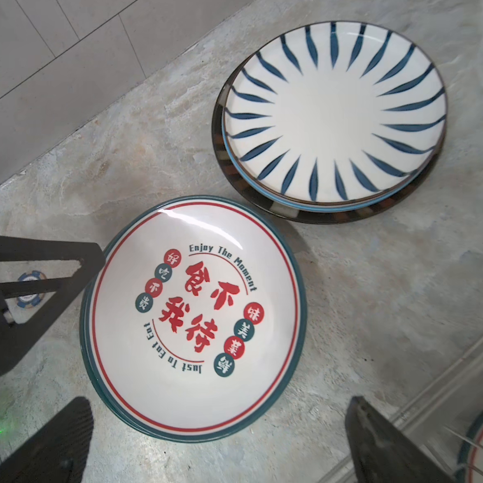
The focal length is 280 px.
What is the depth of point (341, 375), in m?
0.237
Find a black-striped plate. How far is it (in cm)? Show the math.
Pixel: (331, 113)
Edge pixels: (329, 21), (329, 223)
Size in pixels = 223 - 21 = 202 px
Physical size ≈ 21.2 cm
Distance from the camera = focal length * physical size / size in pixels = 280 * 21.2 / 202 = 29.4 cm
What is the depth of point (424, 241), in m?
0.256
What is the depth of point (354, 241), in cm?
26.7
